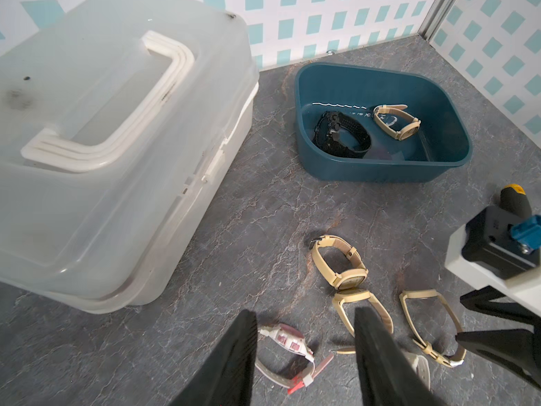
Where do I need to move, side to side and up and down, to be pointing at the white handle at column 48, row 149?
0.157m left, 0.045m up
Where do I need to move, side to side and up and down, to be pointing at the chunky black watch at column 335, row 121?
0.045m right, 0.023m up
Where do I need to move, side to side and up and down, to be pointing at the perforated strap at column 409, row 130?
0.168m right, 0.003m up
